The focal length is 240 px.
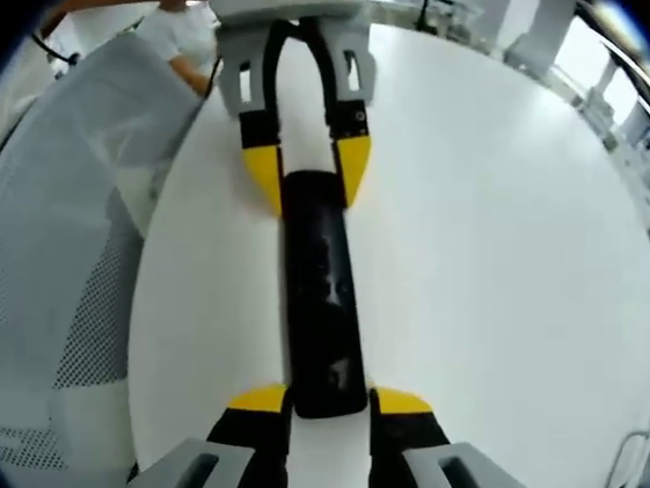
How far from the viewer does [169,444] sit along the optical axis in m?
0.091

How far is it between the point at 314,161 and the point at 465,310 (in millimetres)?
152

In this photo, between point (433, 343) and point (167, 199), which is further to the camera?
point (167, 199)

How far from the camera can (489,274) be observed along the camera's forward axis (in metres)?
0.145

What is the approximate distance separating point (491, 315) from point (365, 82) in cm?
16.8

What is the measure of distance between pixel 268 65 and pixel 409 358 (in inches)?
7.62

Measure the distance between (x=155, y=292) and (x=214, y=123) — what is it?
0.579ft

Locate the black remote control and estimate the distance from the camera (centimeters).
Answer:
(322,310), 11.9 centimeters

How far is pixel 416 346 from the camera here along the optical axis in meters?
0.125

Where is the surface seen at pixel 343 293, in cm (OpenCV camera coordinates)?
(1.0, 2.6, 12.5)

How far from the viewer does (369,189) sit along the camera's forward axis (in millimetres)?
173

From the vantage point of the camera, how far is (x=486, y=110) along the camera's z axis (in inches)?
9.88

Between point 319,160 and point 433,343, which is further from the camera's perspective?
point 319,160

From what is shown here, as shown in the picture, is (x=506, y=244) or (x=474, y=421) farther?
(x=506, y=244)

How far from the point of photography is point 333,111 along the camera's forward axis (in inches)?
5.09

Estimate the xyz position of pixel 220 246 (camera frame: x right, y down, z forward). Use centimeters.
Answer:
(-6.9, 0.1, 15.1)

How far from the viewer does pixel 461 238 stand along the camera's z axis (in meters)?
0.157

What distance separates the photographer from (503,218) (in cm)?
16.7
